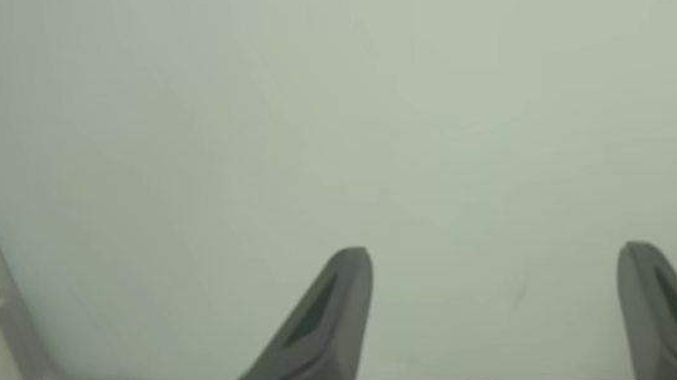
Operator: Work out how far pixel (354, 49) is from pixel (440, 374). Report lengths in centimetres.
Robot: Around 45.6 centimetres, point to point.
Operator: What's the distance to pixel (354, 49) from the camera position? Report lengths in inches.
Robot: About 30.1 inches.
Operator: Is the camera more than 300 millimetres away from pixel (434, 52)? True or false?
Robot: true
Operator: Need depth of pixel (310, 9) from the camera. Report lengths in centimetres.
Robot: It's 76.9 centimetres away.
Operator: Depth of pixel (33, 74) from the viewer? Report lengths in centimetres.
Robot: Around 92.5 centimetres.
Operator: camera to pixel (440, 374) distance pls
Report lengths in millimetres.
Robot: That's 874 millimetres.
